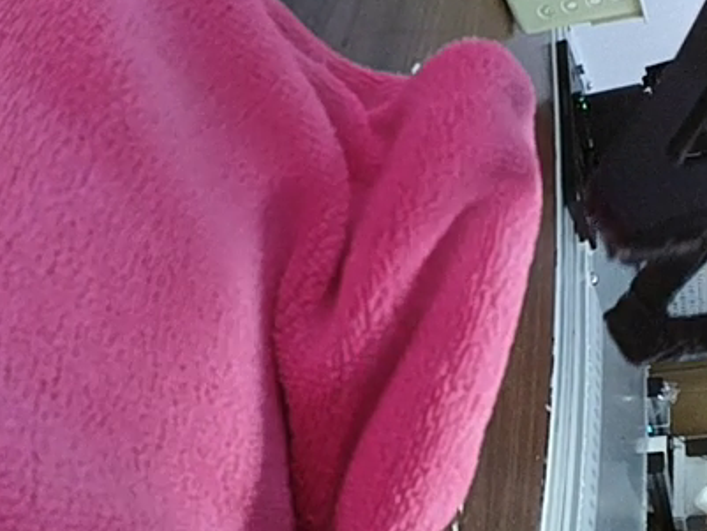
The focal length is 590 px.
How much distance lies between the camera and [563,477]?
30.3 centimetres

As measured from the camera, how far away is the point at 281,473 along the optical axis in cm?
8.8

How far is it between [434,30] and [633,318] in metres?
0.145

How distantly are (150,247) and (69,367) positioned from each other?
20 mm

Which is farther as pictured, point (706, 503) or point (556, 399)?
point (706, 503)

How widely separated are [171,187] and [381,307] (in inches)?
1.48

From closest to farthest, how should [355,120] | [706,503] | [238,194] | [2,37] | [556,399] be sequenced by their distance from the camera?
[2,37]
[238,194]
[355,120]
[556,399]
[706,503]

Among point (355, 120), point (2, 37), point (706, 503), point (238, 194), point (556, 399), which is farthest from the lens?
point (706, 503)

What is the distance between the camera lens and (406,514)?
0.082m

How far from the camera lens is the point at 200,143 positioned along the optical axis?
0.281ft

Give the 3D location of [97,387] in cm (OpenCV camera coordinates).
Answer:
(-3.1, 1.5, 6.6)

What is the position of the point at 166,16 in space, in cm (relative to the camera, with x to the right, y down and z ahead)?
(-2.8, -3.7, 8.1)

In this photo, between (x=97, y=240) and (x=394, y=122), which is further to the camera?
(x=394, y=122)

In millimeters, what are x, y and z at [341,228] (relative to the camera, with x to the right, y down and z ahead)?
(-2, -6, 100)

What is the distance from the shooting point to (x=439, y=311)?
94 mm

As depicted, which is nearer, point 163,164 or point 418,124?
point 163,164

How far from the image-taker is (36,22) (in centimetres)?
6.2

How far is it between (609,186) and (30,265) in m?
0.087

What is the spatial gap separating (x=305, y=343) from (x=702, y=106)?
80 millimetres

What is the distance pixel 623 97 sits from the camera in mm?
422

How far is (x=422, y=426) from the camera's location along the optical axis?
0.283ft

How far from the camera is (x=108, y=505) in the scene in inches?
2.45
